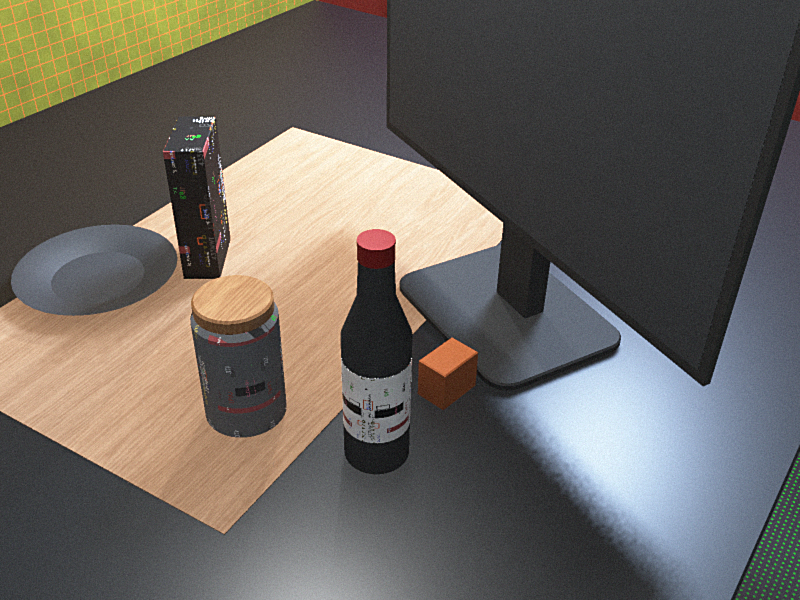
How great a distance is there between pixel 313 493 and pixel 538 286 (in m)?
0.34

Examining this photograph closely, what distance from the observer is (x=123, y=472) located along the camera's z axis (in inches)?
30.59

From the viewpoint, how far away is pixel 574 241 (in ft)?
2.66

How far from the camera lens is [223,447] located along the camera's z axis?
80.3cm

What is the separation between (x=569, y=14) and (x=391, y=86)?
0.35 m

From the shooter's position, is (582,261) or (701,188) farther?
(582,261)

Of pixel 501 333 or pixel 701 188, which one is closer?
pixel 701 188

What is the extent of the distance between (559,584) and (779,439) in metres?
0.28

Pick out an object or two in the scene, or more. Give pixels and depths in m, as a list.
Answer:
- jar (239, 355): 0.747 m
- box (198, 196): 0.949 m

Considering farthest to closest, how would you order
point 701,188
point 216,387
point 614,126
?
1. point 216,387
2. point 614,126
3. point 701,188

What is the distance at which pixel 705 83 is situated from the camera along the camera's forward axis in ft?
2.04

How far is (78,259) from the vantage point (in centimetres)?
103.8

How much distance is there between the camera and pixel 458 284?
3.273 feet

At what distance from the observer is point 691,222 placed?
67.1 cm

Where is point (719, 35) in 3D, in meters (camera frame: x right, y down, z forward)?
(0.219, -0.182, 0.597)

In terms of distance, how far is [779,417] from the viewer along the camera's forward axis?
2.778ft

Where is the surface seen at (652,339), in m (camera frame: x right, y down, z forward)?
(0.219, 0.034, 0.753)

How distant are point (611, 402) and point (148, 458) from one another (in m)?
0.45
